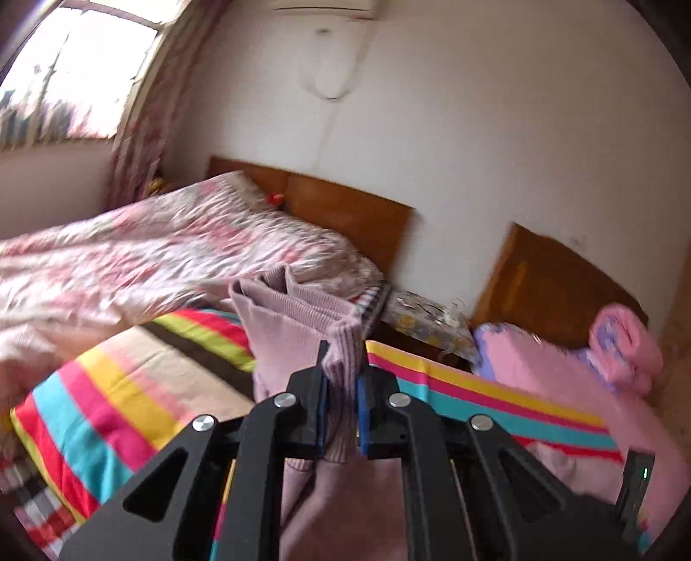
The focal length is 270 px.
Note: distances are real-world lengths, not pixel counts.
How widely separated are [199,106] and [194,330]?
2.133 meters

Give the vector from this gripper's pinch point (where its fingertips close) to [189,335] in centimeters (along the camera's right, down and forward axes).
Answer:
(-24.9, 4.7, 24.3)

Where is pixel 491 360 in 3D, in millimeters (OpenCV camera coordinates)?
(696, 361, 1088)

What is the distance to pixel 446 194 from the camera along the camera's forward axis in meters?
1.426

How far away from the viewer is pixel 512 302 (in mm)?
1341

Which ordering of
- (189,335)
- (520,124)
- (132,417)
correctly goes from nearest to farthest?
(132,417)
(189,335)
(520,124)

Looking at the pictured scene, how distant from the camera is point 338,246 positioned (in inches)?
55.72

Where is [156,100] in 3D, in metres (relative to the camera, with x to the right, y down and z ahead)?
(-1.272, -1.249, 1.136)

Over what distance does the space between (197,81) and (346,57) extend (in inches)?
50.10

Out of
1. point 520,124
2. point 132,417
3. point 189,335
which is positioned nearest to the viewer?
point 132,417

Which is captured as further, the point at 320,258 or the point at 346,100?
the point at 346,100

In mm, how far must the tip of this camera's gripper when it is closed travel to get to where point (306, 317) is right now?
27

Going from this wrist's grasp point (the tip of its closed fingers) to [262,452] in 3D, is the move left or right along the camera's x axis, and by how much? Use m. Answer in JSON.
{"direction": "left", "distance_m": 0.020}

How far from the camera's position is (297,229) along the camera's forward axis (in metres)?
1.421

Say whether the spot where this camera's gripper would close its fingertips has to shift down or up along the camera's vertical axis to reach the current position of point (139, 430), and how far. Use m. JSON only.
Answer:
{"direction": "down", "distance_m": 0.125}

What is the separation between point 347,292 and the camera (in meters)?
1.221

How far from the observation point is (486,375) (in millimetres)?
1047

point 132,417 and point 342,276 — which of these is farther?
point 342,276

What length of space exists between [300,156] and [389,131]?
58.5 centimetres

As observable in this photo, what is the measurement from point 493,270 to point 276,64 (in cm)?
204.1

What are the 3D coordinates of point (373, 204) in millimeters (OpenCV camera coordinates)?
(174, -466, 1506)

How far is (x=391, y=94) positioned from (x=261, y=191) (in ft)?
3.381

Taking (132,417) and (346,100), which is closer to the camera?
(132,417)

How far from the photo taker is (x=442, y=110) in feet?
4.208

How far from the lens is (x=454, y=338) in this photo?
4.005 feet

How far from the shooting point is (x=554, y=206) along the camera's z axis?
125.6 cm

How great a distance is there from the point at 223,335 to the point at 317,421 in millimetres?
387
